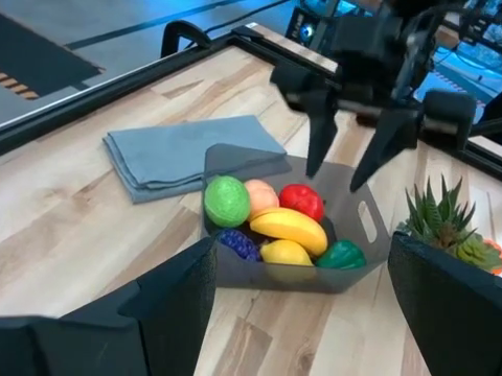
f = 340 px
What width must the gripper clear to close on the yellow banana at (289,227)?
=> 3.3 centimetres.
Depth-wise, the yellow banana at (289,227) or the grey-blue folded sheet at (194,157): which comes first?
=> The yellow banana.
